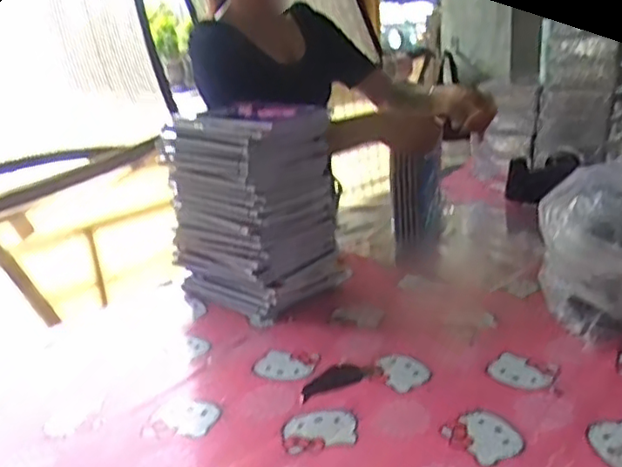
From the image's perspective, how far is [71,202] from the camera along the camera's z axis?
1.62m

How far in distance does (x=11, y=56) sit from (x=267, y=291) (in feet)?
3.31

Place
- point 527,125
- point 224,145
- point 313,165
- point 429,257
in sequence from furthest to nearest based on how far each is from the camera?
1. point 527,125
2. point 429,257
3. point 313,165
4. point 224,145

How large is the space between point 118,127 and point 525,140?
1.04m

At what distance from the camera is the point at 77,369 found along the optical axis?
2.837ft

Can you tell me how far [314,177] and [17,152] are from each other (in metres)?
0.87

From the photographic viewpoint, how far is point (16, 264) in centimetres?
153.5

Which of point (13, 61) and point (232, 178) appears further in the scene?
point (13, 61)

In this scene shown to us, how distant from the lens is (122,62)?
174.8 centimetres

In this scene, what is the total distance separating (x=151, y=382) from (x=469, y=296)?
1.559 feet

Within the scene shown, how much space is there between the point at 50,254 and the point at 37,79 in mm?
427

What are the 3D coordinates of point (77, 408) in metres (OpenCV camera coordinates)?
(-0.280, 0.209, 0.781)

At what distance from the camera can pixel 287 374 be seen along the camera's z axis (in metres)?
0.83

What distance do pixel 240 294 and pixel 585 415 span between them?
0.51 m

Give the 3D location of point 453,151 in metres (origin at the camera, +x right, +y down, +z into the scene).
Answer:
(0.598, -0.346, 2.742)

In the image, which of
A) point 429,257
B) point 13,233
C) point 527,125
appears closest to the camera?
point 429,257

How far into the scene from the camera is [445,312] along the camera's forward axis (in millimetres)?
973

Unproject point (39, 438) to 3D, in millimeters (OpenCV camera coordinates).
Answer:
(-302, 228, 727)

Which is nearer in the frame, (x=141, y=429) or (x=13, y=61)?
(x=141, y=429)

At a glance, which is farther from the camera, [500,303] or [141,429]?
[500,303]

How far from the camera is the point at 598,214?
83.7 cm

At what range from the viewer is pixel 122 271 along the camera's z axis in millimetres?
1684

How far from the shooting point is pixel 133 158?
1.71m
